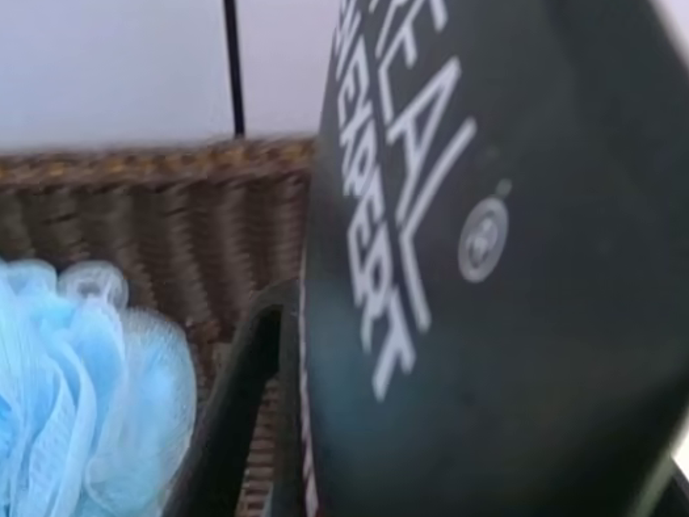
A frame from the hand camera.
If I'm looking through this camera, how far away is the spot at pixel (8, 496)? (Unit: m)
about 0.234 meters

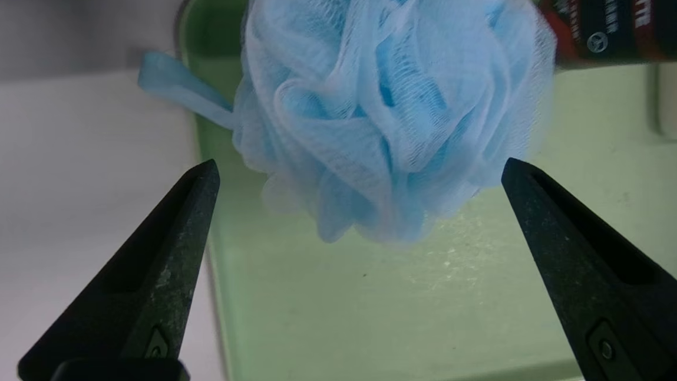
If I'm looking through this camera, how far away is the spot at pixel (319, 47)? (Unit: m)
about 0.120 meters

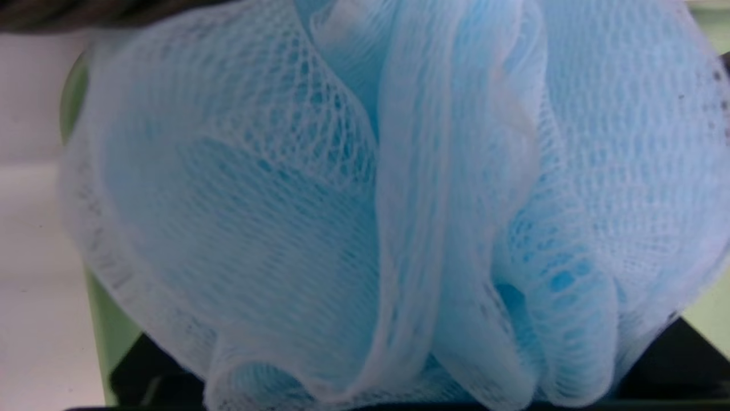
If I'm looking through this camera, how far away is the spot at pixel (105, 379)? (Unit: m)
about 0.141 meters

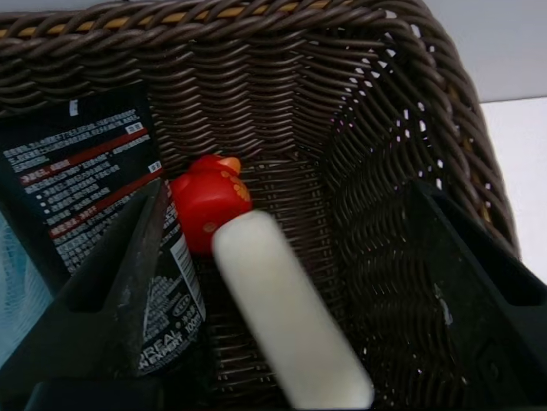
If I'm looking through this camera, how far away is the white rounded soap bar seen at (287, 312)? (Unit: m)
about 0.170 meters

